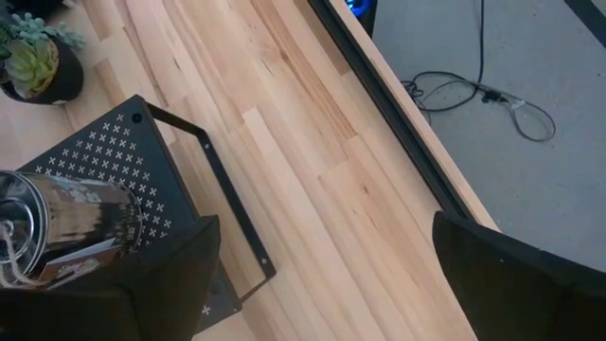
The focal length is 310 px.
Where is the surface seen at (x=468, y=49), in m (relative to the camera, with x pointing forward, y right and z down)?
(1.215, 0.674, -0.489)

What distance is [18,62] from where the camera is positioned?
390 mm

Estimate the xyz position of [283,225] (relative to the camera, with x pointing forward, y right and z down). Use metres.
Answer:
(0.388, -0.020, 0.068)

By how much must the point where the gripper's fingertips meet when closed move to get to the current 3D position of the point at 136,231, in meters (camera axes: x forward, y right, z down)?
(0.157, -0.153, 0.033)

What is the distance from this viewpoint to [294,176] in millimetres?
394

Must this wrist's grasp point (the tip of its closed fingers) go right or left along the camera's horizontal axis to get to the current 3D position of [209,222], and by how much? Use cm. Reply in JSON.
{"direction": "left", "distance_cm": 3.9}

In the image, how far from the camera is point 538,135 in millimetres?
1128

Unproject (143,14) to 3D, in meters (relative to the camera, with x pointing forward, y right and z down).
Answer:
(0.462, -0.238, -0.239)

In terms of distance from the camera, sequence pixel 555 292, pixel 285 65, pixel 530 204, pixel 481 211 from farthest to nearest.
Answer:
1. pixel 530 204
2. pixel 285 65
3. pixel 481 211
4. pixel 555 292

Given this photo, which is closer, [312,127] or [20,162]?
[312,127]

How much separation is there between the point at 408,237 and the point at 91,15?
0.57m

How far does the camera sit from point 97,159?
0.29 meters

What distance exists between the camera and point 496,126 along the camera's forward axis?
1158 mm

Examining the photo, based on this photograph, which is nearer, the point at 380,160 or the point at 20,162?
the point at 380,160

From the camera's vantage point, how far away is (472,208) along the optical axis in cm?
34.7

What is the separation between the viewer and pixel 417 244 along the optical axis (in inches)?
14.20

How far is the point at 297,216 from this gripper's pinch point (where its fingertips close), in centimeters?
28.0

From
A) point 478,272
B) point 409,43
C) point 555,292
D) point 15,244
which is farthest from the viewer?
point 409,43

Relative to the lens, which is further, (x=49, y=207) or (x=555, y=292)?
(x=49, y=207)

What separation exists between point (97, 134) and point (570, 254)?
141.1cm

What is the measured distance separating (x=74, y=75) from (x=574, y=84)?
1.53 meters

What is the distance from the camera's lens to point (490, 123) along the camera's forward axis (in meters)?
1.16

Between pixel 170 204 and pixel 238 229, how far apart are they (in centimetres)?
14.0

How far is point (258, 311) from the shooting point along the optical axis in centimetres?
37.9

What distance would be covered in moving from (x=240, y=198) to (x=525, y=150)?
117.8 centimetres

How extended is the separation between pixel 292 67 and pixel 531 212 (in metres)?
1.13

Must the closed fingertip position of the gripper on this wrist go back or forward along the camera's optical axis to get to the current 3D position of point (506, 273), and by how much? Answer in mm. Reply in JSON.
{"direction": "back", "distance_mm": 36}
